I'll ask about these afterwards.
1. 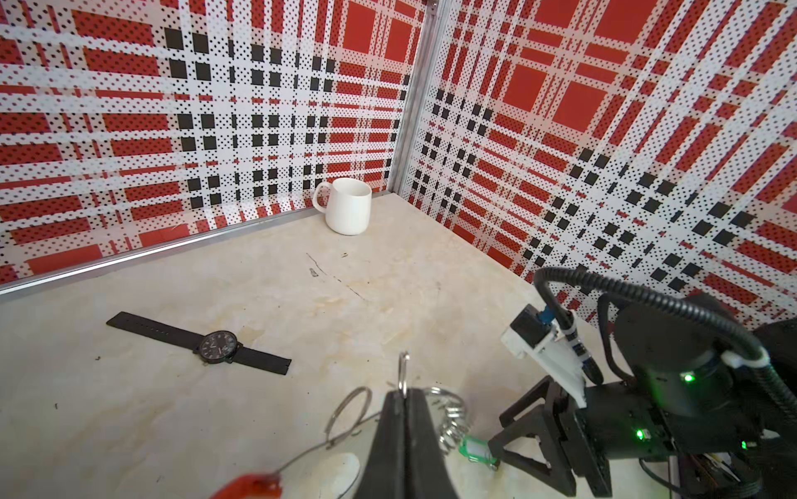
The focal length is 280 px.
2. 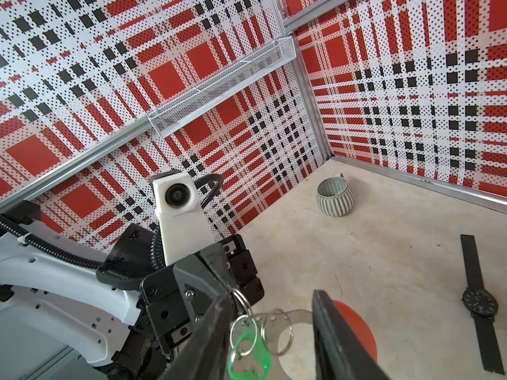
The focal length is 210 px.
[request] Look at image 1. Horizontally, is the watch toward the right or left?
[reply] Left
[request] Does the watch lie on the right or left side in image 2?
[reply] Right
